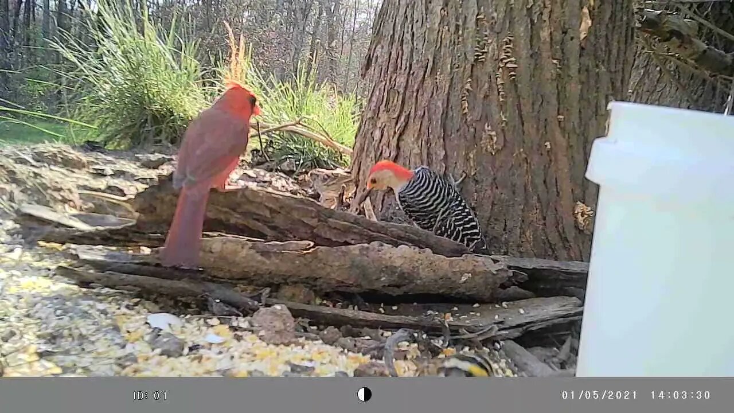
How far does the camera sit from the piece of bark at [346, 318]? (Unit: cm)
=> ~93.8 centimeters.
Need to know how long the fallen log at [513, 287] is before moving on. (Unit: cm)
=> ~58.6 centimeters.
Looking at the picture, what's the actual width of the red bird at [207, 169]? (Unit: cm)
=> ~6.6 centimeters.
real length of the piece of bark at [346, 318]? (Unit: cm)
=> ~53.6 centimeters.
What's the 3D distance the fallen log at [513, 287] to the red bird at [207, 169]? (Unit: cm)
=> ~34.8 centimeters.
Could you tell me how long the red bird at [207, 169] is in the real world? (Unit: cm)
=> ~19.9 centimeters.
